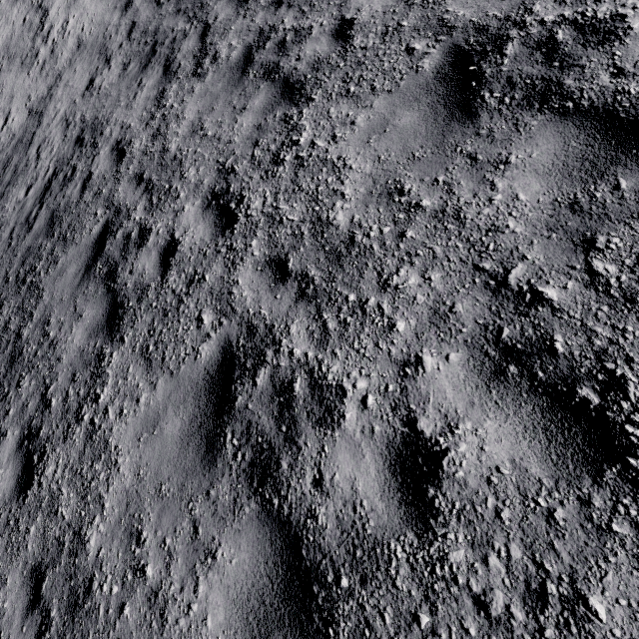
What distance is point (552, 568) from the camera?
5.70 ft

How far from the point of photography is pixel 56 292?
554 centimetres

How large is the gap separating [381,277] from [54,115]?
11.9m

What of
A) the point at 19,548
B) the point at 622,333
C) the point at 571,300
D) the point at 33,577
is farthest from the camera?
the point at 19,548

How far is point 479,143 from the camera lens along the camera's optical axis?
9.75ft

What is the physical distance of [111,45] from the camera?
30.6ft

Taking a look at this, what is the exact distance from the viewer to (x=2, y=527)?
12.7ft

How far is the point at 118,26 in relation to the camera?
955 centimetres

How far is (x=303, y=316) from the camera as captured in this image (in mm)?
3102

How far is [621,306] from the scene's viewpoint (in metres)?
2.04

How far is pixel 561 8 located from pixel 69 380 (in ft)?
23.4

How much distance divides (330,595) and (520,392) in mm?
1850

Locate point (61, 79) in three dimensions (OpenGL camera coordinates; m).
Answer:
(-8.21, 7.64, -10.16)

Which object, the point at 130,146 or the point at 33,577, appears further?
the point at 130,146

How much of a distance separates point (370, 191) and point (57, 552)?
499cm

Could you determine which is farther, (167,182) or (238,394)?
(167,182)

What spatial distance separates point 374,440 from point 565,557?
119cm

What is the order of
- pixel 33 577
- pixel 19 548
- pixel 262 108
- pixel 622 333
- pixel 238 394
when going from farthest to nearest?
pixel 262 108
pixel 19 548
pixel 33 577
pixel 238 394
pixel 622 333

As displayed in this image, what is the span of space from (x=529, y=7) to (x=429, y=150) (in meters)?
1.90

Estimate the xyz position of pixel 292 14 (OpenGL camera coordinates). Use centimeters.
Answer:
(-48, 528, -553)

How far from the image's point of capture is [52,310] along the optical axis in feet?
17.6

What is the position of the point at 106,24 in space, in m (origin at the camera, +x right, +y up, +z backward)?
(-6.70, 9.28, -10.05)

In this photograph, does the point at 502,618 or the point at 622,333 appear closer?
the point at 502,618
